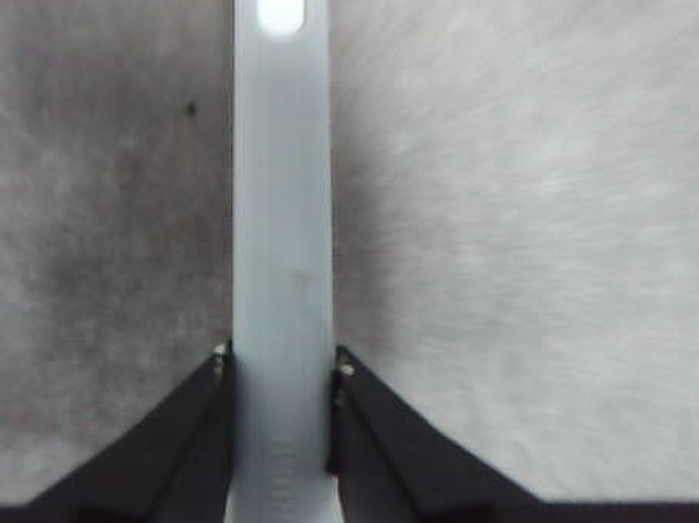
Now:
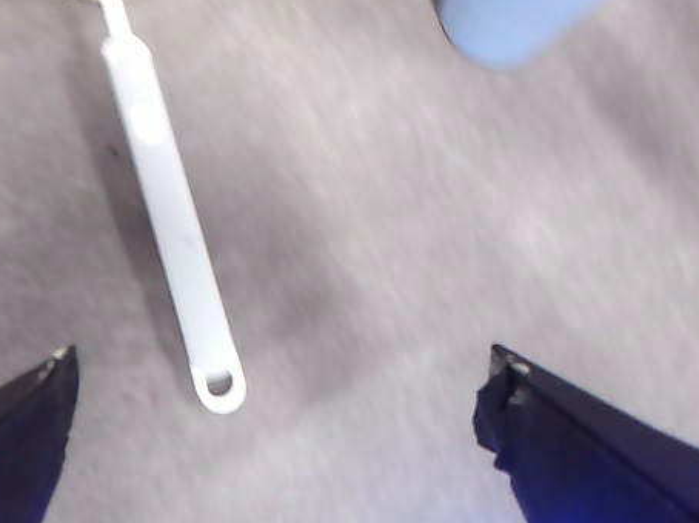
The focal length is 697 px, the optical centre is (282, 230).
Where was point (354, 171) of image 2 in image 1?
[527, 244]
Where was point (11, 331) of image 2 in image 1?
out of view
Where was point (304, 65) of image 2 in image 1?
[499, 64]
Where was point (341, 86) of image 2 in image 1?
[543, 111]
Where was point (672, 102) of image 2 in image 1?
out of view
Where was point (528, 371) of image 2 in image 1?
on the gripper
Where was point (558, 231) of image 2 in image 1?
out of view
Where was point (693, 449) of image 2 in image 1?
on the gripper
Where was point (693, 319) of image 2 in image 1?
out of view
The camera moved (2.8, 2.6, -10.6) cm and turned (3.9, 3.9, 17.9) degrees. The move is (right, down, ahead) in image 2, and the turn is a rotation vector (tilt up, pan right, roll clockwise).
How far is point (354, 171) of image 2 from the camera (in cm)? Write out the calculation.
Same point in image 1: (527, 244)
Lens distortion: small
With the camera's turn undone = (527, 244) rotated by (-3.9, -3.9, -17.9) degrees = (476, 223)
Parallax in x = 476 - 354 = 122 px
Pixels from centre = 476 - 282 = 194 px
Depth = (focal length * move right - pixels from centre * move ahead) / parallax = (697 * 2.8 - 194 * (-10.6)) / 122 = (1951.6 - (-2056.4)) / 122 = 4008 / 122 = 32.9 cm
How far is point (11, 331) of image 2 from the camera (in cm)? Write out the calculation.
Same point in image 1: out of view, so can't triangulate
Depth ~ 27.5 cm
